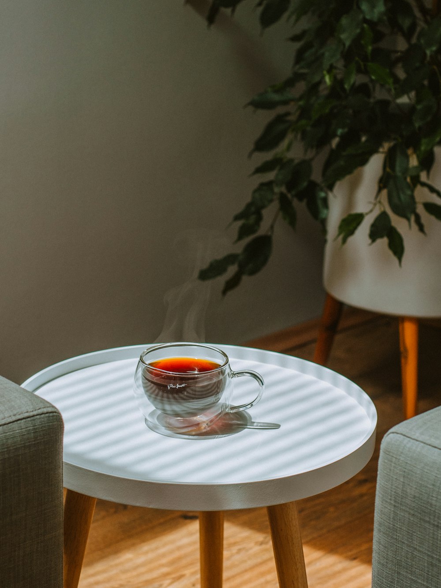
[request] In the real world, how wide is the dark green leaf at (400, 196)?
[reply] 4.1 cm.
[request] How broad is the dark amber tea at (184, 385)?
[reply] 8.2 cm.
[request] Out of the dark green leaf at (400, 196) and the glass saucer, which one is the farther away?
[reply] The dark green leaf.
